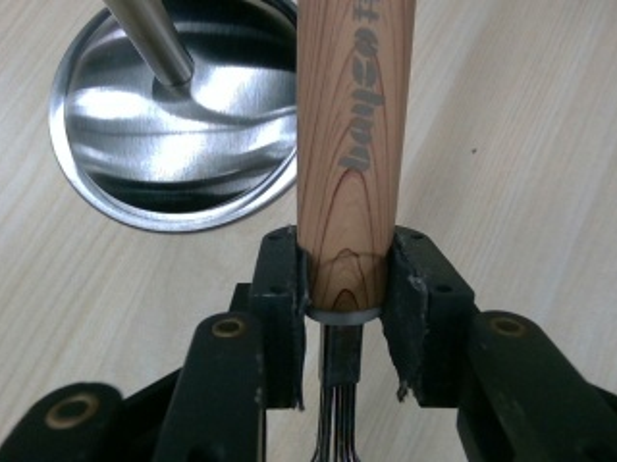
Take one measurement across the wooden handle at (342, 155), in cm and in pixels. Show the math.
Actual size ≈ 2.1 cm
Opposite edges: (297, 155), (400, 155)
Apparent size = 400 − 297 = 103 px
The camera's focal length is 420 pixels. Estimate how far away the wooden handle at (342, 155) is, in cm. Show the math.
Distance from the camera = focal length × actual size / apparent size = 420 × 2.1 / 103 = 8.6 cm
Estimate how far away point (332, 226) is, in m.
0.086
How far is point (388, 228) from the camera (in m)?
0.090
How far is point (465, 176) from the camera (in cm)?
19.9
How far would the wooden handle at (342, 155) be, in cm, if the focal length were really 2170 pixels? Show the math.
Distance from the camera = focal length × actual size / apparent size = 2170 × 2.1 / 103 = 44.2 cm
